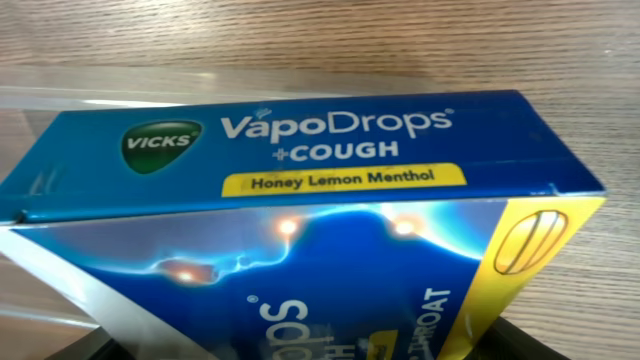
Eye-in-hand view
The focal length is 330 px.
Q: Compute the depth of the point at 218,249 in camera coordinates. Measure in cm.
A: approximately 4.7 cm
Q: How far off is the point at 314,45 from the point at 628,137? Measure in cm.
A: approximately 18.5 cm
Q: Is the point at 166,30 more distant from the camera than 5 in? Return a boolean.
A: true
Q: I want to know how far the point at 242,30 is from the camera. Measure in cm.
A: approximately 18.4 cm
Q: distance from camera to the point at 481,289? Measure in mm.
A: approximately 55 mm
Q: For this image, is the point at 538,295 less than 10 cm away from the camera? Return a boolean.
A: false
